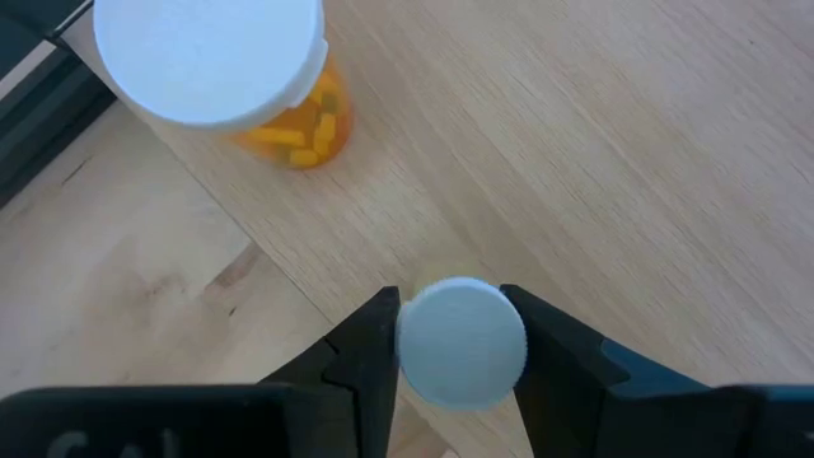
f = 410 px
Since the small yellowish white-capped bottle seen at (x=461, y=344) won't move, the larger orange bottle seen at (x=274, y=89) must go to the right in the image to meet it.
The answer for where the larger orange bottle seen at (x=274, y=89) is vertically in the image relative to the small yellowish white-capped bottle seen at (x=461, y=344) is up.
